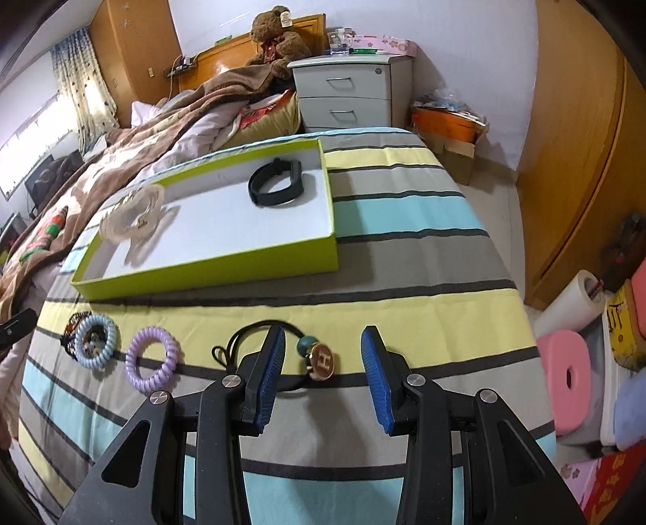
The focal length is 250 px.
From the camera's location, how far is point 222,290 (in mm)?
169

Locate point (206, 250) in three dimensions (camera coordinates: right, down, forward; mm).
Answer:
(-98, -18, 196)

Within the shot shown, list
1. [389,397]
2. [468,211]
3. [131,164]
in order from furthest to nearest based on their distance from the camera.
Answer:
[131,164], [468,211], [389,397]

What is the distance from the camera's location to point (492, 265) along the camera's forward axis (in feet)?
0.492

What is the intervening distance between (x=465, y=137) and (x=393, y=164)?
0.916 meters

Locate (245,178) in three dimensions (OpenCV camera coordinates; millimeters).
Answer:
(-84, -104, 255)

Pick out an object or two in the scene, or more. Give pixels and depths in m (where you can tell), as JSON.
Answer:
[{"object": "green-rimmed white tray", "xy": [210, 267], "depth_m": 0.150}, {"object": "black band", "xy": [279, 184]}, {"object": "purple coil tie", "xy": [152, 360]}, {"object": "blue coil tie", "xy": [96, 341]}, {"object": "pink stool", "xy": [569, 376]}]

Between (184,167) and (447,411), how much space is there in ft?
1.393

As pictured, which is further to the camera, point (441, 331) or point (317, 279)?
point (317, 279)

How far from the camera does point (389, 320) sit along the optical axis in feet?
0.459

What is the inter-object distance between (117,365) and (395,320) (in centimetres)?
21.1

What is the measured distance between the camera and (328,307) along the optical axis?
151 millimetres

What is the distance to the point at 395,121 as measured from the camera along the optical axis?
0.805 m

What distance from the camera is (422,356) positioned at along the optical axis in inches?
4.85

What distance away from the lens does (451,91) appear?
821mm

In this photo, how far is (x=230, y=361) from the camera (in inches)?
5.36

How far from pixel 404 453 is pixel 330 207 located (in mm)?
149

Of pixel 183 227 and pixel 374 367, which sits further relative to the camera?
pixel 183 227
